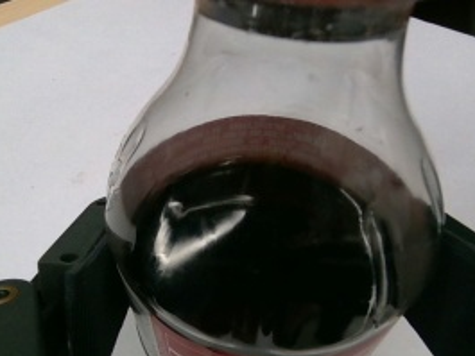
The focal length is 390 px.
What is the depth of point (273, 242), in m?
0.067
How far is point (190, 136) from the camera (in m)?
0.072
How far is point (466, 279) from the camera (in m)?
0.079
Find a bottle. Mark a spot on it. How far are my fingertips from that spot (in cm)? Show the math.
Where the fingertips would meet: pixel (262, 240), depth ≈ 11.4 cm
Bottle: pixel (275, 210), depth ≈ 6.8 cm
Ahead = object depth - fingertip depth = 6.8 - 11.4 = -4.6 cm
Right of the fingertips ≈ -0.2 cm
Down from the fingertips ≈ -0.8 cm
Total distance = sqrt(ahead^2 + right^2 + down^2) = sqrt((-4.6)^2 + (-0.2)^2 + (-0.8)^2) = 4.7 cm
